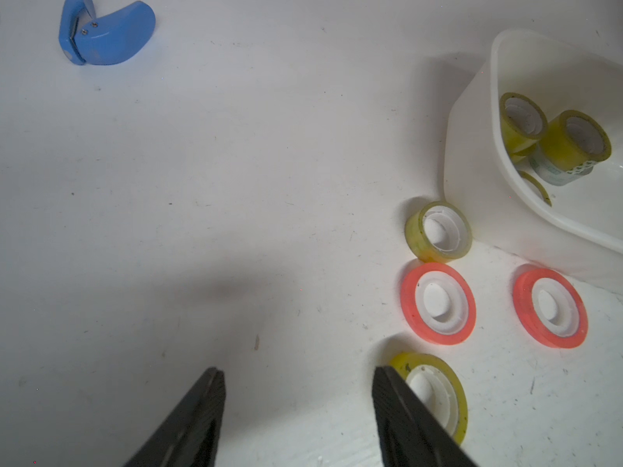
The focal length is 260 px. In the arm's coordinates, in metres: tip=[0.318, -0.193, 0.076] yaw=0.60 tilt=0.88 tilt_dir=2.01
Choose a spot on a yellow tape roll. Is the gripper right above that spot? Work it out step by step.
Yellow tape roll: pixel (420, 368)
Spot straight below the gripper: (279, 364)
Gap right in the image: about 0.082 m
Gap up in the image: about -0.003 m
Image right, in the arm's axes = (cos(yaw), sin(yaw)) = (cos(0.60), sin(0.60)) = (0.825, 0.565)
Image up, in the arm's axes = (-sin(yaw), cos(yaw)) = (-0.565, 0.825)
Move = gap right * image right + gap up * image up = 0.082 * (0.825, 0.565) + (-0.003) * (-0.565, 0.825) = (0.069, 0.044) m
Goal = tip + move = (0.318, -0.193) + (0.069, 0.044) = (0.387, -0.149) m
Distance to move = sqrt(0.069^2 + 0.044^2) = 0.082 m
Lined up (within 0.02 m)? 0.082 >= 0.02, so no
